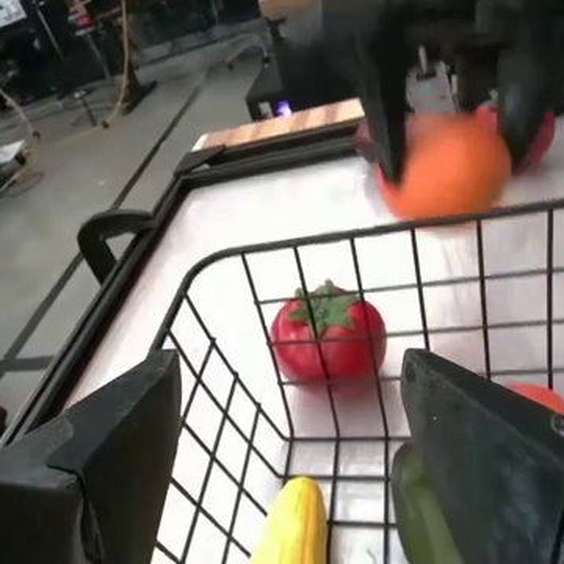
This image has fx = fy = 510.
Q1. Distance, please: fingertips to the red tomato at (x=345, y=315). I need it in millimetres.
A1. 189 millimetres

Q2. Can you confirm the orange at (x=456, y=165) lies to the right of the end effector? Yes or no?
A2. Yes

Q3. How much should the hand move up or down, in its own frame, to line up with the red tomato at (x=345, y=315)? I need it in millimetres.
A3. 60 millimetres down

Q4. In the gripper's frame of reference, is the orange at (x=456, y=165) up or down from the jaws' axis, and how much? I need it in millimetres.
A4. 25 millimetres up

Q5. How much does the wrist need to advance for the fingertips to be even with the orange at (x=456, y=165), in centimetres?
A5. 17.1 centimetres

